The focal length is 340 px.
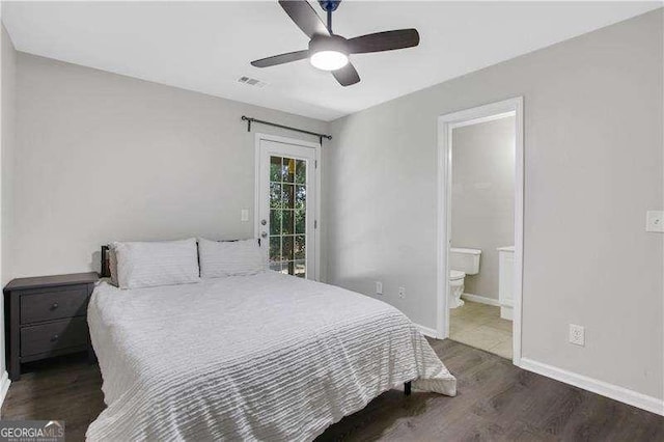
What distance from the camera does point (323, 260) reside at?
14.8 feet

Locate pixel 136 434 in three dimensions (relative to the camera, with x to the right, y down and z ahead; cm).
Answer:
(-68, 75, 118)

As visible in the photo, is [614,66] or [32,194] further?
[32,194]

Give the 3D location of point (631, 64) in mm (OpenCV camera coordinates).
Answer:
(1888, -985, 2131)

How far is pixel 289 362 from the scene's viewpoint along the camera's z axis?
155 cm

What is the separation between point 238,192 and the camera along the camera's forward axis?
373 centimetres

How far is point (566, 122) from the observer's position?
7.86 ft

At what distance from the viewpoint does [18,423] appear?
171 centimetres

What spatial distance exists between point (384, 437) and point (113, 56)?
10.8ft

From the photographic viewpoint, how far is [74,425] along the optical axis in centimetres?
187

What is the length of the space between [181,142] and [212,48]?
114 centimetres

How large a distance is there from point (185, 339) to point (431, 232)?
2416 mm

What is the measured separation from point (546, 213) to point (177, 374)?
256 cm

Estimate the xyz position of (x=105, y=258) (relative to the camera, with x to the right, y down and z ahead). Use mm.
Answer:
(-1921, 321, 2863)

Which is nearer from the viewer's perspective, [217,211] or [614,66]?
[614,66]

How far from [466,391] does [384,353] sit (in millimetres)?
777

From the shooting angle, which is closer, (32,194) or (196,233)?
(32,194)

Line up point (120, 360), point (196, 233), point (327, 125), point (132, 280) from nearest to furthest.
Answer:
1. point (120, 360)
2. point (132, 280)
3. point (196, 233)
4. point (327, 125)

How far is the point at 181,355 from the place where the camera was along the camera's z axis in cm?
141

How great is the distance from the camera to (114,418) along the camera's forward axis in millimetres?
1301

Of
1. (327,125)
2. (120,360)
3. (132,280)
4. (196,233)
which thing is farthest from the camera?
(327,125)

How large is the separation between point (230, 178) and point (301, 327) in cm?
238

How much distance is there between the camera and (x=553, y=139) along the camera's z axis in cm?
246
